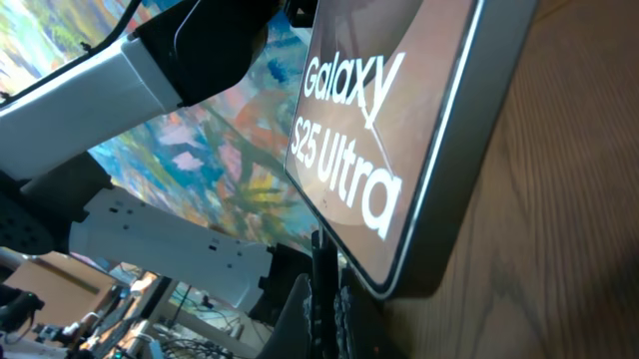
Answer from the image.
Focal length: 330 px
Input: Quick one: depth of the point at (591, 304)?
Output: 26.7 cm or so.
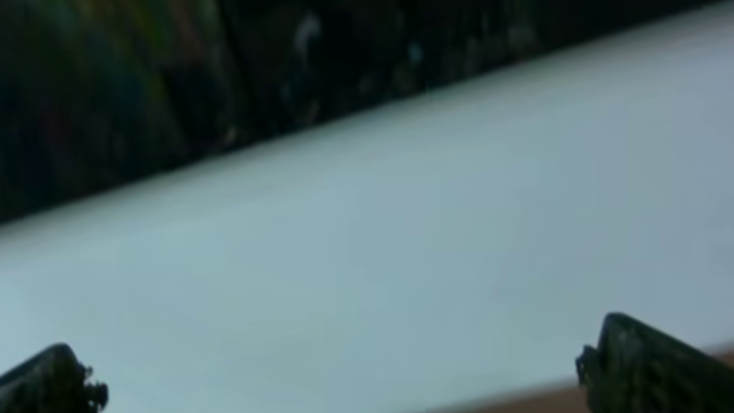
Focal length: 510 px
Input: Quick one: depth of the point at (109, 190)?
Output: 59.8 cm or so.
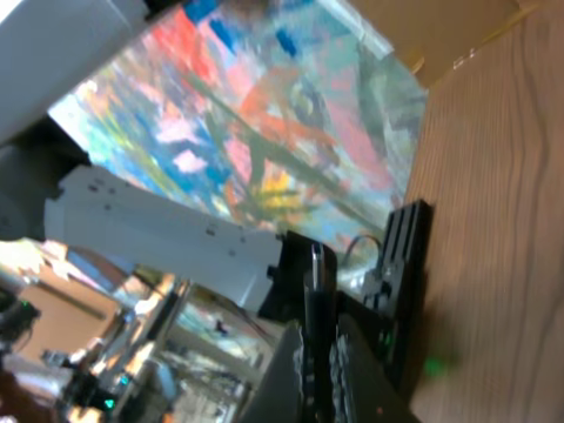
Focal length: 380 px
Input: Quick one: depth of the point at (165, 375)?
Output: 136.0 cm or so.
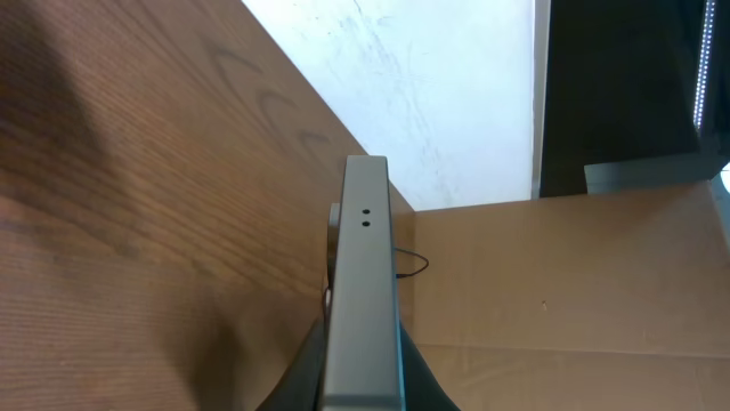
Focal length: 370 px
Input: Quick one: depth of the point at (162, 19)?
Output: 36.5 cm or so.
